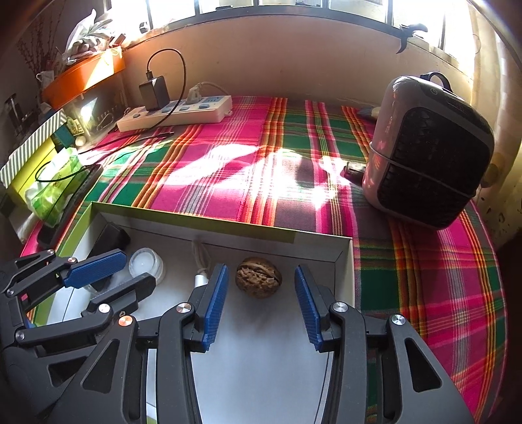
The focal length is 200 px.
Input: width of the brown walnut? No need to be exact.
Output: 1 inch
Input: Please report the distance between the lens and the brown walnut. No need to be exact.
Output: 5 inches
